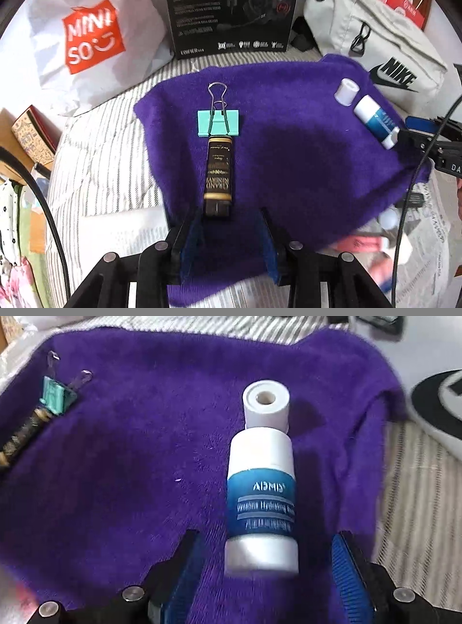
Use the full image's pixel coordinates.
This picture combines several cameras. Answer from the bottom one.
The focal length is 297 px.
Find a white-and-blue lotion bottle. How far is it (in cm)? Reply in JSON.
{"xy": [263, 490], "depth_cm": 14.0}
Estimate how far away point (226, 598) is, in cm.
14.5
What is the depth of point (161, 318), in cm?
29.8
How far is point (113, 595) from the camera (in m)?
0.143
